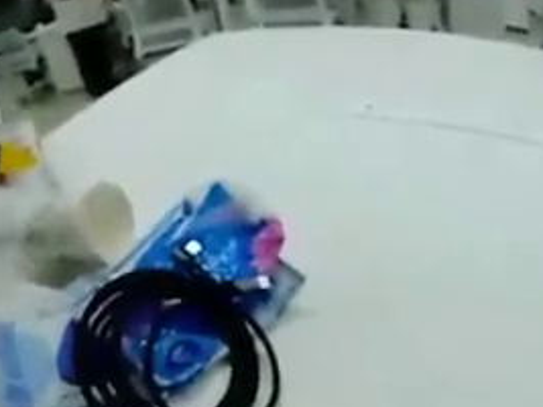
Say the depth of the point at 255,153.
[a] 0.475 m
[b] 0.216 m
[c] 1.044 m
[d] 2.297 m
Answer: [a]
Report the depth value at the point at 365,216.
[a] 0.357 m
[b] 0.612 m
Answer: [a]
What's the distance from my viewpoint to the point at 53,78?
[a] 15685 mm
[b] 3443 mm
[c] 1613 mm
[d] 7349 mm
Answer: [b]
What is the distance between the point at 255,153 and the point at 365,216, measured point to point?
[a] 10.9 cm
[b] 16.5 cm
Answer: [b]
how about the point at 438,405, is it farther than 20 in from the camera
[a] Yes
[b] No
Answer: [b]
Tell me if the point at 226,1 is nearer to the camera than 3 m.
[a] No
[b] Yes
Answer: [a]
